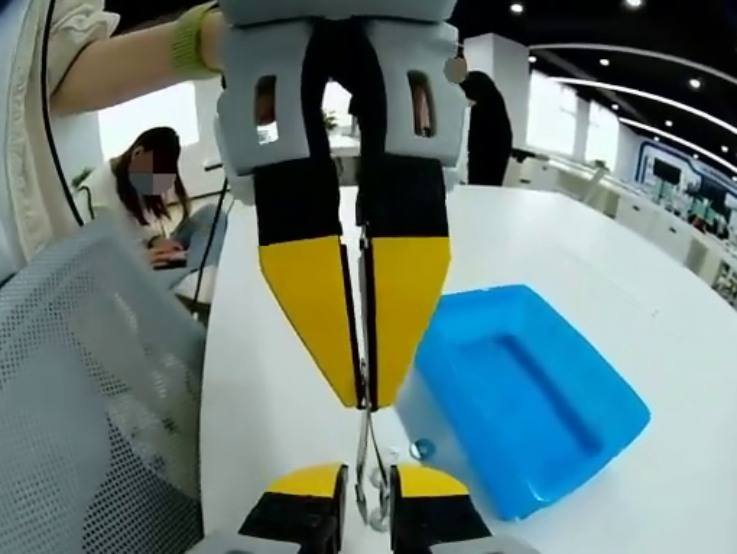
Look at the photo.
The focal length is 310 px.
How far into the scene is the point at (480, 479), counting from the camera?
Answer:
Around 14.9 cm.
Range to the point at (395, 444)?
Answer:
Roughly 17.7 cm from the viewpoint.
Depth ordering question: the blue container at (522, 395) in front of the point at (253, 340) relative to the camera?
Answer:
Yes
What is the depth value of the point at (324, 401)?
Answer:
Its depth is about 20.7 cm.
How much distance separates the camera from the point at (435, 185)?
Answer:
7.9 cm, roughly.
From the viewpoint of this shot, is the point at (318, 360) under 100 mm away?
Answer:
Yes
